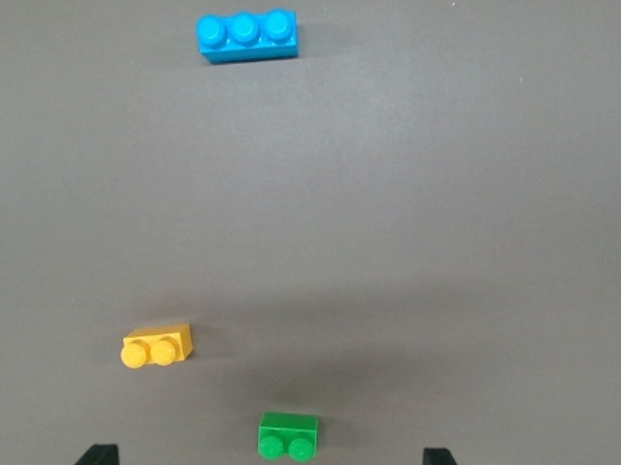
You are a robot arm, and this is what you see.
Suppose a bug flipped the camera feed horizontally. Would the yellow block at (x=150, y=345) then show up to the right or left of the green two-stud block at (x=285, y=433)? right
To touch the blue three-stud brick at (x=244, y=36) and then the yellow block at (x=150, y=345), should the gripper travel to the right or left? left
